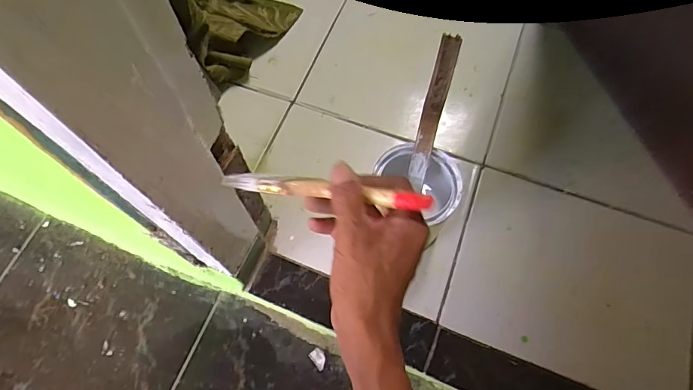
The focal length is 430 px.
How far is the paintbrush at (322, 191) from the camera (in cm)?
32.9
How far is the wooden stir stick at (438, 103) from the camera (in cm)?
49.2
